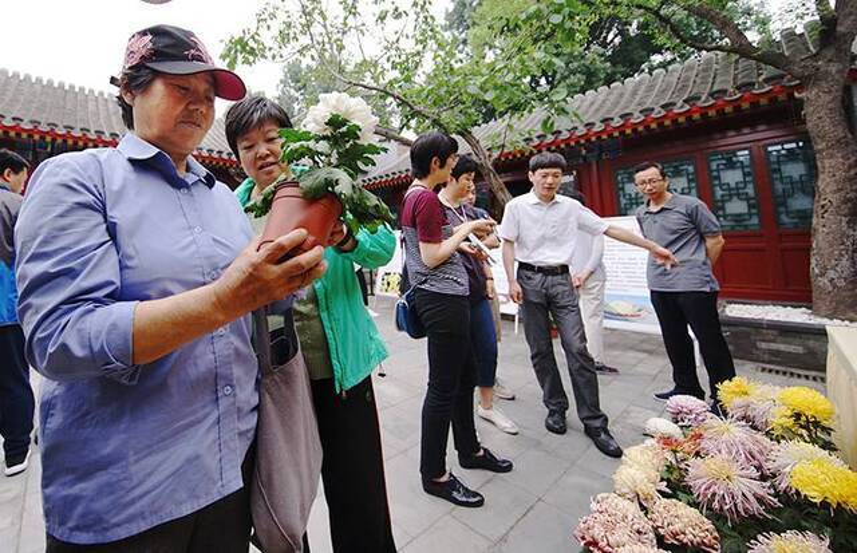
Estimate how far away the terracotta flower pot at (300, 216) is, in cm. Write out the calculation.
Edges: (303, 193), (282, 257)
True size ≈ 12.6 cm
Size in pixels = √((303 − 282)² + (257 − 193)²) = 67 px
Focal length ≈ 390 px
Distance = focal length × true size ÷ size in pixels = 390 × 12.6 ÷ 67 = 73.3 cm
